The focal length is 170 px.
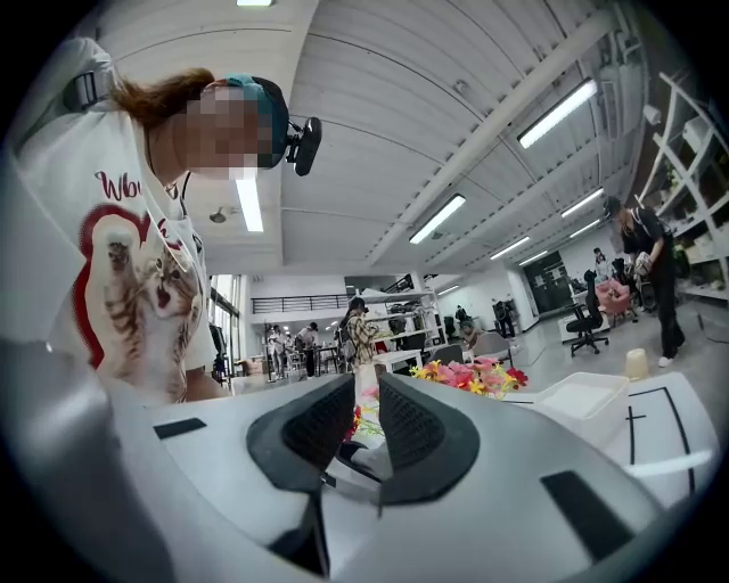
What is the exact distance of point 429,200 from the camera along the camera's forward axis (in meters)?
2.286

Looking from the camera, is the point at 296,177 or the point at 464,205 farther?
the point at 464,205

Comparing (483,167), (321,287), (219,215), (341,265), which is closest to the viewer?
(219,215)

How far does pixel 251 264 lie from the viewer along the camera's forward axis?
10.263ft

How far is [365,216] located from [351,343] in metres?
1.998

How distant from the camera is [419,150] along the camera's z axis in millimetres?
1673

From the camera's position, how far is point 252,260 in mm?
3129

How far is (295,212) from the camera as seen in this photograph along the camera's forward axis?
231.1 centimetres

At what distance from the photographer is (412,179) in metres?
2.091

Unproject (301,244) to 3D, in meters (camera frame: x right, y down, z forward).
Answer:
(-1.270, -0.869, 3.100)

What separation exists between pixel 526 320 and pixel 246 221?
6953 millimetres

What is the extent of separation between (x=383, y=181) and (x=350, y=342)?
2185mm

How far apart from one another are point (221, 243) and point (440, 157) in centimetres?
365.6

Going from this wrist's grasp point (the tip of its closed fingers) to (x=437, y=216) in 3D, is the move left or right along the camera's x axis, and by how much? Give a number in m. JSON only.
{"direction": "right", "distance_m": 1.061}

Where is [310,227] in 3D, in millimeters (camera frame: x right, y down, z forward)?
(-958, -1045, 2694)

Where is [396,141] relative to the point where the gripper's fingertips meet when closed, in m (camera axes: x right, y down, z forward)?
(0.329, -1.692, 1.434)

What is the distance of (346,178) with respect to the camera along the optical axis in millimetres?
1942

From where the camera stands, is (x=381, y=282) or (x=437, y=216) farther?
(x=381, y=282)

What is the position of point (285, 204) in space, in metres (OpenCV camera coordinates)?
(-1.149, -1.190, 2.116)

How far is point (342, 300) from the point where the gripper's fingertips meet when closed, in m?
5.908

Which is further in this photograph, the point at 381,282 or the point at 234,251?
the point at 381,282

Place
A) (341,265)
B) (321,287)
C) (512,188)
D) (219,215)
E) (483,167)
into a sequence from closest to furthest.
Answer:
(219,215) < (483,167) < (512,188) < (341,265) < (321,287)

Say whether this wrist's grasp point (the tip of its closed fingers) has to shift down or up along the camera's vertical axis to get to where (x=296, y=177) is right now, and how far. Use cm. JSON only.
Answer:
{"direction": "up", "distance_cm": 141.0}

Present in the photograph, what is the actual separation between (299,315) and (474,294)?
560.6 centimetres

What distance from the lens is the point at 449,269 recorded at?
4777mm

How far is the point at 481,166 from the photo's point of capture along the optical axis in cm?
189.7

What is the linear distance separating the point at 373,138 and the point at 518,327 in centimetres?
578.4
